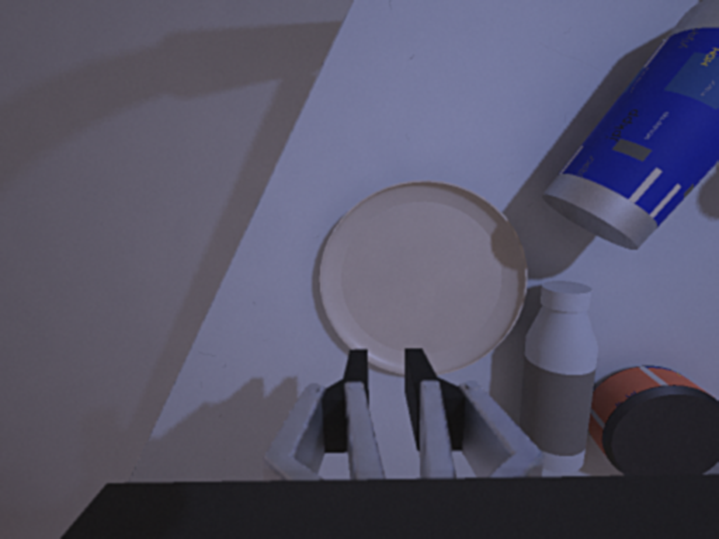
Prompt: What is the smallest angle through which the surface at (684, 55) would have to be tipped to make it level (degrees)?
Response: 56

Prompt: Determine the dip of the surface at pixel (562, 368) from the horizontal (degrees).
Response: 18

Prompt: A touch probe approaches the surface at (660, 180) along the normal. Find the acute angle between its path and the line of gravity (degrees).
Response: 2

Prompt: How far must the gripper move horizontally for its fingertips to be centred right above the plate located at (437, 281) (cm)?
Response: 2.3

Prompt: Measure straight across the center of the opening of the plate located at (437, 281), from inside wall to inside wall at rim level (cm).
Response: 15.4

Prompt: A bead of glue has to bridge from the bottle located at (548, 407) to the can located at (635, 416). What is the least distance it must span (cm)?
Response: 1.0

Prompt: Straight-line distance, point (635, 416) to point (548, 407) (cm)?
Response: 6.4

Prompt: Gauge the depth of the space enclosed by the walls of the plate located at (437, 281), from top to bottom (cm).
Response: 0.9

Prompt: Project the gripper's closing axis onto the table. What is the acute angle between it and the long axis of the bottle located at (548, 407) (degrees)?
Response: 88

